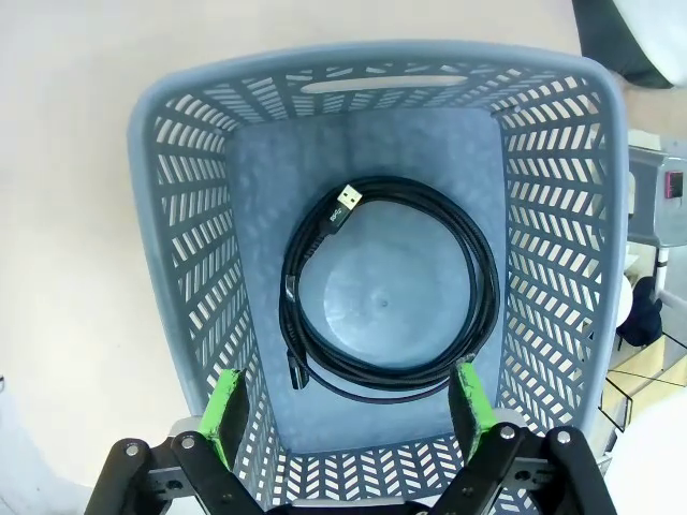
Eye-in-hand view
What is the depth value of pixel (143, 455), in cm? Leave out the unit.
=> 8.2
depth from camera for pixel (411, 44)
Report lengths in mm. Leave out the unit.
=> 130
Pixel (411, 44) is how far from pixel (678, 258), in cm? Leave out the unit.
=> 189.8
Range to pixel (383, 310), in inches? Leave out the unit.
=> 11.5
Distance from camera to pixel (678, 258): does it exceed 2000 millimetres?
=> no
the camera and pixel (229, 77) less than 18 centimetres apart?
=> yes
